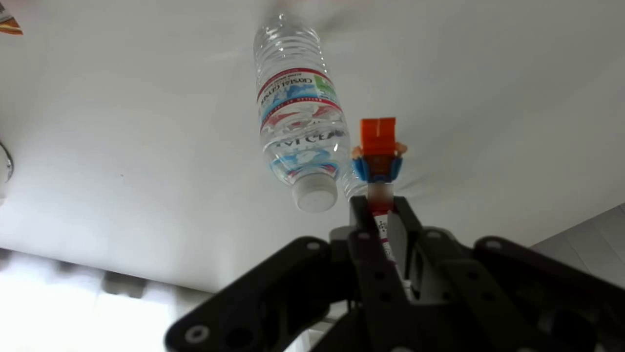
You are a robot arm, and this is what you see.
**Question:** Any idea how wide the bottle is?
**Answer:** 5.8 cm

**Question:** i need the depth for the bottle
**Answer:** 24.0 cm

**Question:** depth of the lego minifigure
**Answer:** 16.3 cm

